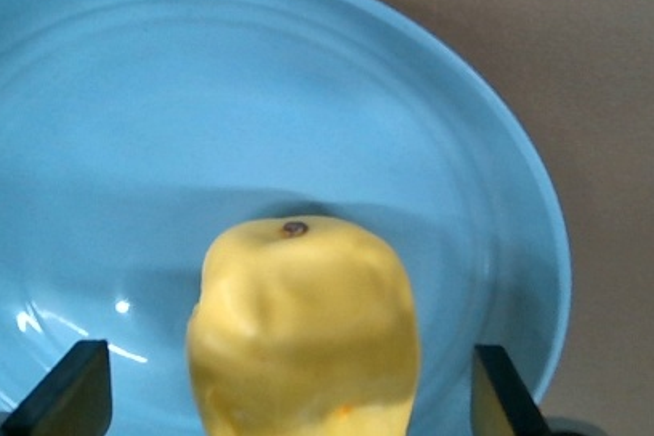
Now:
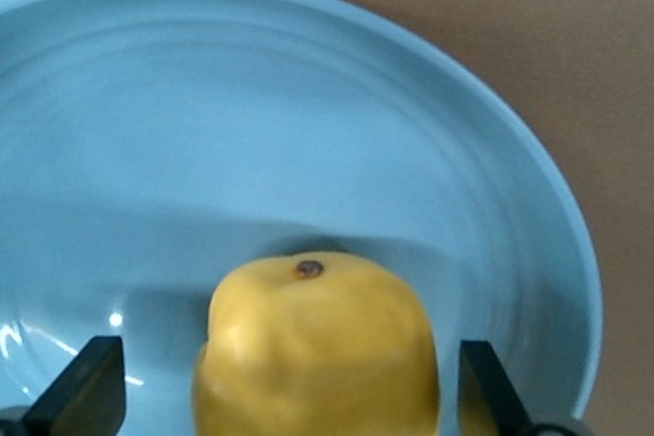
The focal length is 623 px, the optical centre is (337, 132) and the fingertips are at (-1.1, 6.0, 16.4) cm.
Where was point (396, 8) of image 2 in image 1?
out of view
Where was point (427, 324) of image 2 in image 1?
[405, 280]
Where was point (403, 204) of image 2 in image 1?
[386, 172]
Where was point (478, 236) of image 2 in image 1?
[457, 204]
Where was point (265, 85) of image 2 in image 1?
[254, 59]
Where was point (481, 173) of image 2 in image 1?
[460, 145]
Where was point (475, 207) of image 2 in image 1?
[454, 177]
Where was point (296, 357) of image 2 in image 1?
[281, 308]
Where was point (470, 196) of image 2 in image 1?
[449, 166]
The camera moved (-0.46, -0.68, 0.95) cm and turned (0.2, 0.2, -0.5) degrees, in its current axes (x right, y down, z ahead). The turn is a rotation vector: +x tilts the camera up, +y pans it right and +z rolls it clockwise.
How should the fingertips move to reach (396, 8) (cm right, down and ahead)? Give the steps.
Match in image 1: out of view, so can't triangulate
Depth ≈ 14.5 cm
Right of the camera = (x − centre x) × depth / focal length = (396 − 337) × 14.5 / 623 = 1.4 cm
Down from the camera = (y − centre y) × depth / focal length = (8 − 132) × 14.5 / 623 = -2.9 cm
Offset = (right, down, depth) − fingertips = (1.4, -2.9, 14.5) − (-1.1, 6.0, 16.4) = (2.5, -8.9, -1.9) cm
Would closing now pinch that exact spot? no
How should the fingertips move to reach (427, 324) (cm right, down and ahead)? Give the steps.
Match in image 1: (405, 280)
Lens distortion: small
Corrected for the turn = (405, 280) rotated by (-0.2, -0.2, 0.5) degrees = (402, 283)
Parallax in y = 283 − 324 = -41 px
Pixels from centre = 283 − 132 = 151 px
Depth = (focal length × move down − pixels from centre × move ahead) / parallax = (623 × (-0.68) − 151 × 0.95) / (-41) = (-423.64 − 143.45) / (-41) = -567.09 / (-41) = 13.8 cm
Right of the camera = (x − centre x) × depth / focal length = (427 − 337) × 13.8 / 623 = 2.0 cm
Down from the camera = (y − centre y) × depth / focal length = (324 − 132) × 13.8 / 623 = 4.3 cm
Offset = (right, down, depth) − fingertips = (2.0, 4.3, 13.8) − (-1.1, 6.0, 16.4) = (3.1, -1.7, -2.6) cm
Would closing now pinch that exact spot? no
